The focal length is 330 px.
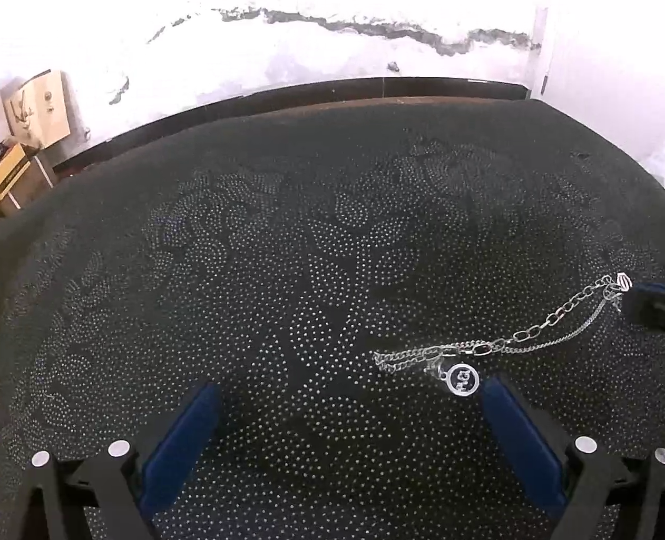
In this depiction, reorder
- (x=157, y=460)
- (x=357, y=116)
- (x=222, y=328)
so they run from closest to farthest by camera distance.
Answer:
(x=157, y=460)
(x=222, y=328)
(x=357, y=116)

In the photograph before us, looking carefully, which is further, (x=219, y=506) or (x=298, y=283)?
(x=298, y=283)

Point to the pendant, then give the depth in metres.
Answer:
[462, 379], 0.110 metres

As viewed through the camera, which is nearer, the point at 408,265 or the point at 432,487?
the point at 432,487

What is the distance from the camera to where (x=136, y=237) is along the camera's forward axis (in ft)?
0.573

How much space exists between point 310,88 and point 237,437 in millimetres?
1443

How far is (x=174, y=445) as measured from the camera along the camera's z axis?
0.072 metres

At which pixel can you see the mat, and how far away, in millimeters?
(295,262), 152 millimeters

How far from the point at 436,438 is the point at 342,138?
0.205 meters

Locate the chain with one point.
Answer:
[533, 336]

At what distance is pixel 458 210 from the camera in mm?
169

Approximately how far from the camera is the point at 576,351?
11.0cm

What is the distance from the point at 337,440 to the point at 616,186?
288mm

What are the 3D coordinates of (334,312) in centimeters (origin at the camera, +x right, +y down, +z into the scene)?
(0.1, 1.8, 13.3)

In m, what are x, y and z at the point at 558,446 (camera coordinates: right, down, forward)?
(0.060, 0.046, 0.061)

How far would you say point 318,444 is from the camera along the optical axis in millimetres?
99

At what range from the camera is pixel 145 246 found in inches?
6.64

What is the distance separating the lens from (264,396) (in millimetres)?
112

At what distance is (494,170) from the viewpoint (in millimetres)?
195

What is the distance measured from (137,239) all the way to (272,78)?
1312mm
